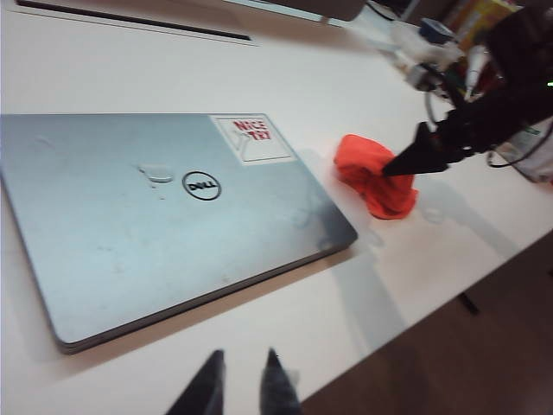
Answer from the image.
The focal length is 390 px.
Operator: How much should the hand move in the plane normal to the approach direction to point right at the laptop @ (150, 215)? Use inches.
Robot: Left: 4.4 inches, down: 3.8 inches
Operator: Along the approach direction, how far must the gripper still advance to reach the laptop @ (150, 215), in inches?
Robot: ~9.5 inches
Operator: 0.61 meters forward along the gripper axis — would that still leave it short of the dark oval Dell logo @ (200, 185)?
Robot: No
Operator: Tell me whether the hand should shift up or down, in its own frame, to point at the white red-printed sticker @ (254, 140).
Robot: Down
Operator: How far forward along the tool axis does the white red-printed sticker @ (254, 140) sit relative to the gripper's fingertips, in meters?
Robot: ~0.419 meters
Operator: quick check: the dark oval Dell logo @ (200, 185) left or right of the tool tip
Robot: Left
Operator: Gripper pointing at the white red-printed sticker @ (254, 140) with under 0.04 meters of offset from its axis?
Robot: No
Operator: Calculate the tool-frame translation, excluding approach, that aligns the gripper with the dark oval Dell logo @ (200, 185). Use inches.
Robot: Left: 3.1 inches, down: 3.8 inches
